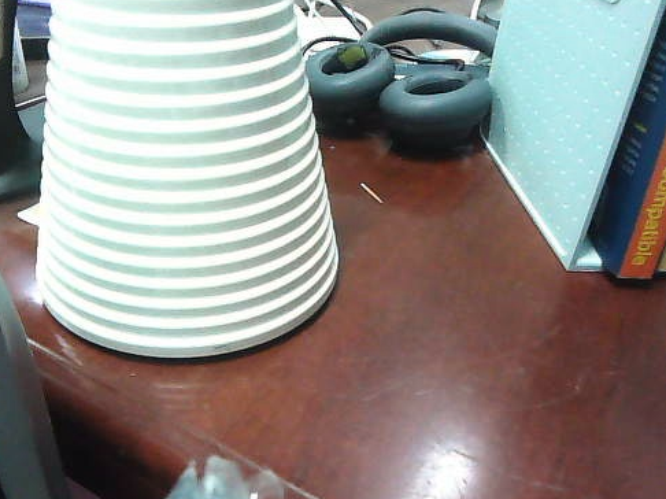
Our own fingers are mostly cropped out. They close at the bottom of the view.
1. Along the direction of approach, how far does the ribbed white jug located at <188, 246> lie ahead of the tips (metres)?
0.176 metres
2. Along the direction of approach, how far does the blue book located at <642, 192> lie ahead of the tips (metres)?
0.230 metres
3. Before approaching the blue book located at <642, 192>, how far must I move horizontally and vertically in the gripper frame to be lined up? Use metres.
Right by 0.202 metres; down by 0.050 metres
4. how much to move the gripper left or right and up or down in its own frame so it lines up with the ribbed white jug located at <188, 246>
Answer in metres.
Left by 0.024 metres; down by 0.053 metres
